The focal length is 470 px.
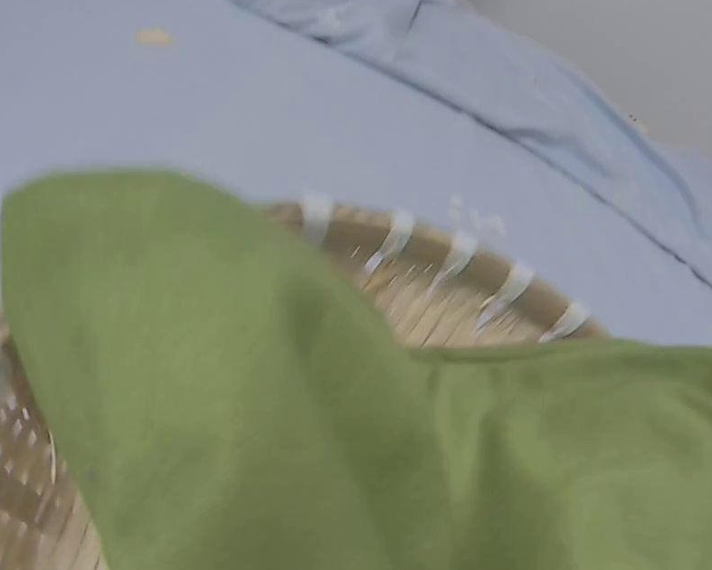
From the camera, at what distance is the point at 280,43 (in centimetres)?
44.8

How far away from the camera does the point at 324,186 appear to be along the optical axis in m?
0.302

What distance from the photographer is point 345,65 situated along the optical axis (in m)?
0.462

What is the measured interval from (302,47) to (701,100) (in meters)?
1.490

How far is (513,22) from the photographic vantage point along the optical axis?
1.344 m

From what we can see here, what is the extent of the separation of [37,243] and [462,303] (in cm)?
13.1

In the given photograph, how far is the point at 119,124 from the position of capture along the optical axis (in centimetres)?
27.9

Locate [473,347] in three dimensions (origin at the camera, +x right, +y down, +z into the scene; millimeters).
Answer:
(40, 21, 158)

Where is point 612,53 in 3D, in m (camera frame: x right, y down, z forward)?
(0.749, -0.758, 1.325)

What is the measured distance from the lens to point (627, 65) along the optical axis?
133.4 centimetres

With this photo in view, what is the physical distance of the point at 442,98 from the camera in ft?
1.595

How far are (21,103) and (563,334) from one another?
0.333m

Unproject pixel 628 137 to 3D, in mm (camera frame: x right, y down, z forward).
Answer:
(339, -208, 561)

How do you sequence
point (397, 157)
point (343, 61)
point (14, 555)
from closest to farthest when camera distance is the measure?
point (14, 555) < point (397, 157) < point (343, 61)

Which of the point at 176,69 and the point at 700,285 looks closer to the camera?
the point at 176,69

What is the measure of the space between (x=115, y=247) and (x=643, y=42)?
1677 mm

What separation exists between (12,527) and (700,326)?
0.559 metres

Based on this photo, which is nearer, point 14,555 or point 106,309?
point 106,309

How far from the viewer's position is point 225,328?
0.216 feet

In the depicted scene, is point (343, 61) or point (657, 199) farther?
point (657, 199)

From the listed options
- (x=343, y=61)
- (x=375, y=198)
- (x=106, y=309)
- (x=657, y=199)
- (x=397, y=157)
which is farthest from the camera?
(x=657, y=199)

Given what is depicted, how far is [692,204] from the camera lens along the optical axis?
1.820 ft
